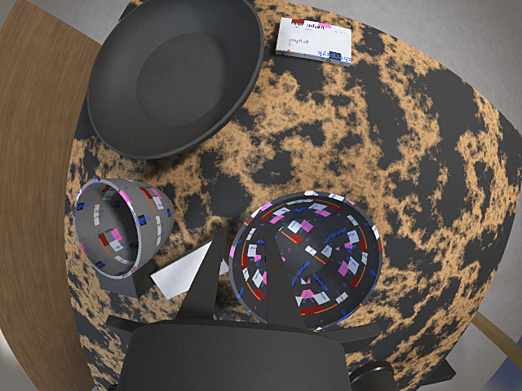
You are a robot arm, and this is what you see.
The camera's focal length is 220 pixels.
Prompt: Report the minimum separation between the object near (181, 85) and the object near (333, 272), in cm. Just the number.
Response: 8.0

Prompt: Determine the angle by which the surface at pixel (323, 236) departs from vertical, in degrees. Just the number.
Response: 90

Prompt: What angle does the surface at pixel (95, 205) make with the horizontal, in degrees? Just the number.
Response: 86

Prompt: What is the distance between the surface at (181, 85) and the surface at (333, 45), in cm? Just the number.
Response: 19.7

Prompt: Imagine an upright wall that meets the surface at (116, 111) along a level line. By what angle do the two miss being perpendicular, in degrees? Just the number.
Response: 46

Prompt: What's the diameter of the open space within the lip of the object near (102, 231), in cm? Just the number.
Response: 9.2

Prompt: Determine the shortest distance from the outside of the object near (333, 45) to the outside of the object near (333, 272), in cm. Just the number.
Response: 16.6

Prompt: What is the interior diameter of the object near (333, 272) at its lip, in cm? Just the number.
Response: 13.9

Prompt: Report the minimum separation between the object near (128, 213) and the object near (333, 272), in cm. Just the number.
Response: 7.3

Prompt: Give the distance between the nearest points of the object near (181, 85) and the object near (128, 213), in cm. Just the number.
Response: 2.2

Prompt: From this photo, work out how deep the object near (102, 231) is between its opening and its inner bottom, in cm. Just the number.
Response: 9.6

